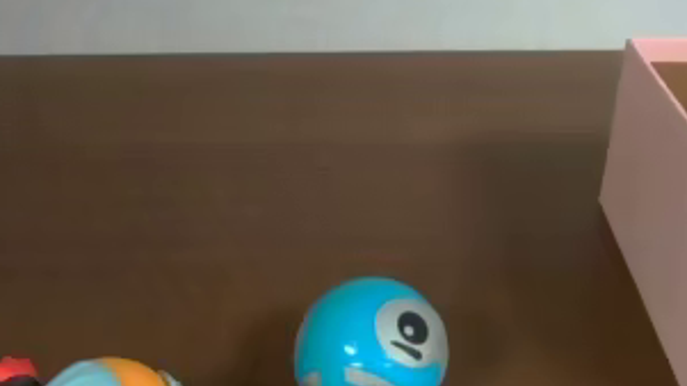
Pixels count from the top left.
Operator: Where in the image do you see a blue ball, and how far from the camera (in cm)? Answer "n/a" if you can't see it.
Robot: (370, 352), 26.3 cm
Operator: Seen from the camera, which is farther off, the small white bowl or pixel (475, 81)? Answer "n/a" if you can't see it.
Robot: n/a
